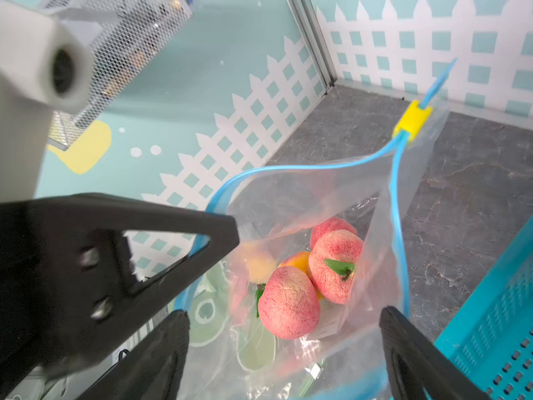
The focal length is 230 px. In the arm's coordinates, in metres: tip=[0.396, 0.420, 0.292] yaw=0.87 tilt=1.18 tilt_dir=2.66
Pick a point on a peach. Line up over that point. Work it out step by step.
Peach: at (339, 246)
Going straight down, the gripper lands at: (388, 370)
Offset right in the image ≈ -0.010 m
Offset up in the image ≈ 0.107 m
Image right, in the arm's axes = (cos(yaw), sin(yaw)) = (cos(0.87), sin(0.87)) = (0.645, 0.764)
Image up, in the arm's axes = (-sin(yaw), cos(yaw)) = (-0.764, 0.645)
Move = offset right · image right + offset up · image up = -0.010 · (0.645, 0.764) + 0.107 · (-0.764, 0.645) = (-0.088, 0.061) m
New position = tip + move = (0.396, 0.420) + (-0.088, 0.061) = (0.308, 0.481) m
Distance to move = √((-0.088)² + 0.061²) = 0.107 m
Lined up to begin with (within 0.02 m)? 0.107 ≥ 0.02, so no
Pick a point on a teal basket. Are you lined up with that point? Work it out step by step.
Teal basket: at (502, 340)
Going straight down, the gripper lands at: (388, 370)
Offset right in the image ≈ 0.123 m
Offset up in the image ≈ 0.021 m
Image right, in the arm's axes = (cos(yaw), sin(yaw)) = (cos(0.87), sin(0.87)) = (0.645, 0.764)
Image up, in the arm's axes = (-sin(yaw), cos(yaw)) = (-0.764, 0.645)
Move = offset right · image right + offset up · image up = 0.123 · (0.645, 0.764) + 0.021 · (-0.764, 0.645) = (0.063, 0.108) m
New position = tip + move = (0.396, 0.420) + (0.063, 0.108) = (0.459, 0.528) m
Distance to move = √(0.063² + 0.108²) = 0.125 m
Lined up (within 0.02 m)? 0.125 ≥ 0.02, so no
